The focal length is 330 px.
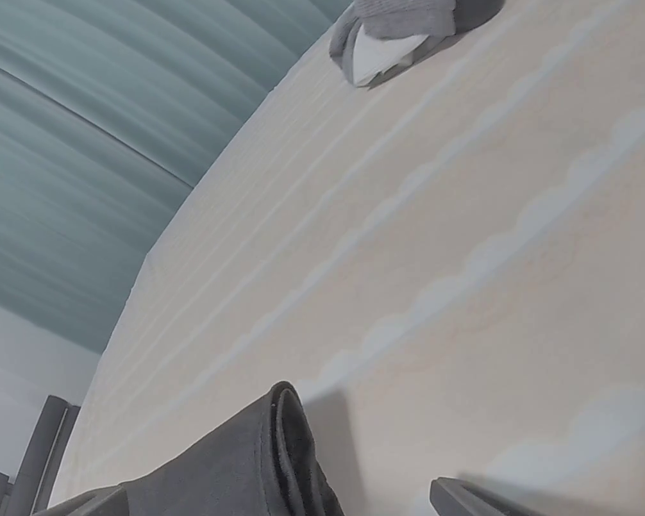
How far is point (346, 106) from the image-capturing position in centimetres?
37.3

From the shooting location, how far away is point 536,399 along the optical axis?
88 mm

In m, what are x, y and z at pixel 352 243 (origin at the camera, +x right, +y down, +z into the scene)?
(0.019, -0.009, 0.208)

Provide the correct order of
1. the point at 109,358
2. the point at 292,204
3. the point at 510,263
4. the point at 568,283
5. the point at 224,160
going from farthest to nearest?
the point at 224,160 > the point at 109,358 > the point at 292,204 > the point at 510,263 > the point at 568,283

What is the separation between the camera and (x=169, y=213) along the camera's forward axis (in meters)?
1.646

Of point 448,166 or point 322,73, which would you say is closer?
point 448,166

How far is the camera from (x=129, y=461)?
282 mm

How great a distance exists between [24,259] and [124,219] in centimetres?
81.2

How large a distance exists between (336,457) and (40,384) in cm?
255.6

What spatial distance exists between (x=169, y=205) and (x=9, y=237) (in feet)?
3.613

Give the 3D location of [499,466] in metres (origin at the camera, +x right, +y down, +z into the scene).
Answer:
(0.055, 0.059, 0.082)

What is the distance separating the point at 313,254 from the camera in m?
0.237

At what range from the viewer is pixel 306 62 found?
0.888 metres

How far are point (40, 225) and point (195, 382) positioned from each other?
198.3cm

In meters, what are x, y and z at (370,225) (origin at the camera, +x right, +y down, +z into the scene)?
(0.029, -0.020, 0.205)

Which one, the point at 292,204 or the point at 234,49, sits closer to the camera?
the point at 292,204

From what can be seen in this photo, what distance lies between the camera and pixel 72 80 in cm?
119.4

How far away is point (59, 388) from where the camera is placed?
174.6 centimetres

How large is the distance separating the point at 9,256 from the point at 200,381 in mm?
2272

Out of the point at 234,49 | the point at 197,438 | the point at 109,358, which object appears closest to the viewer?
the point at 197,438

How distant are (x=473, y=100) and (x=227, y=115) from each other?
4.749ft

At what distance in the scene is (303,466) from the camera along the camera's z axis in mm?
114
